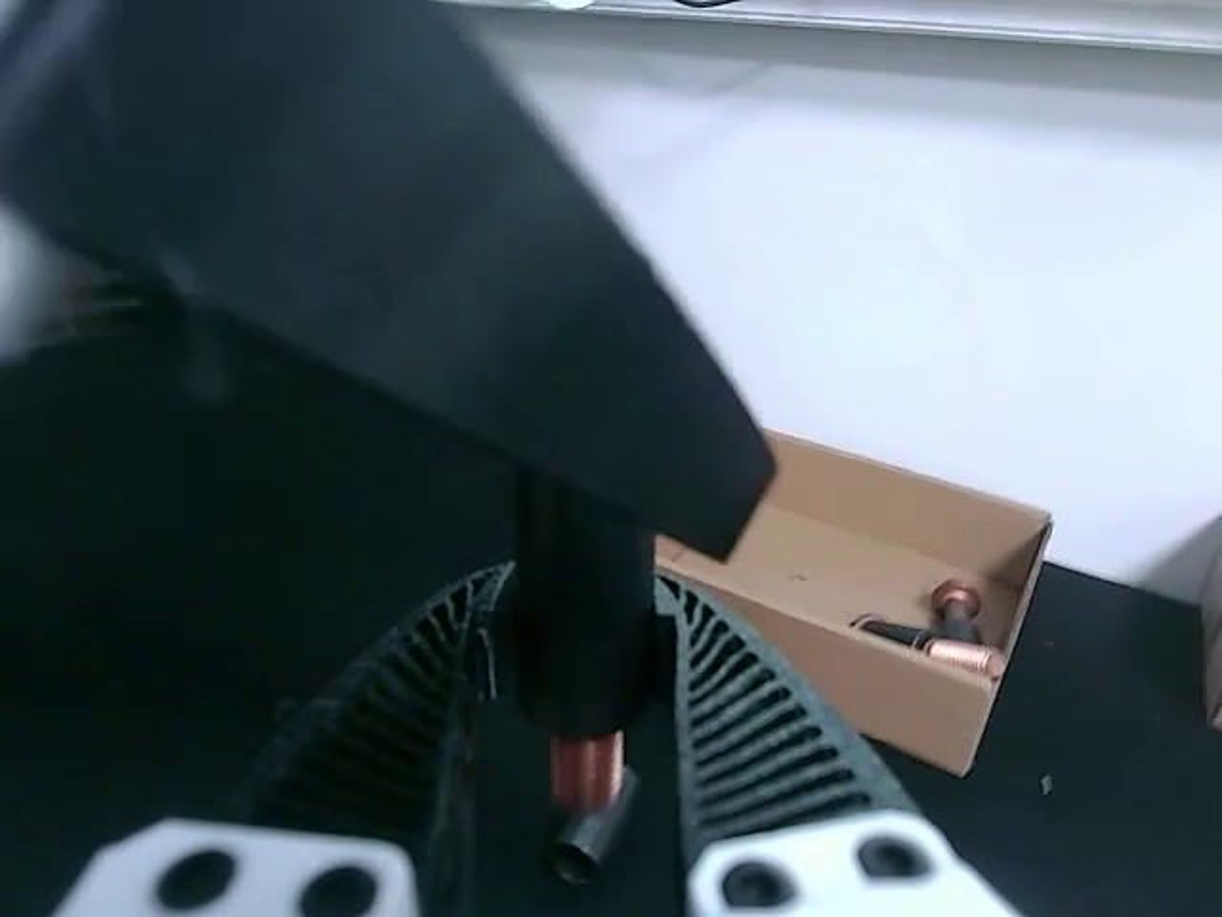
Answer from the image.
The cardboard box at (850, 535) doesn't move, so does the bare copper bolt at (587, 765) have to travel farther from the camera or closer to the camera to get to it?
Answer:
Farther
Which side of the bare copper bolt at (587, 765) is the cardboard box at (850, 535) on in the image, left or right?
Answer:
Right
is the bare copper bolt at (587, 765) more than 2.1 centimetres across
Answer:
No
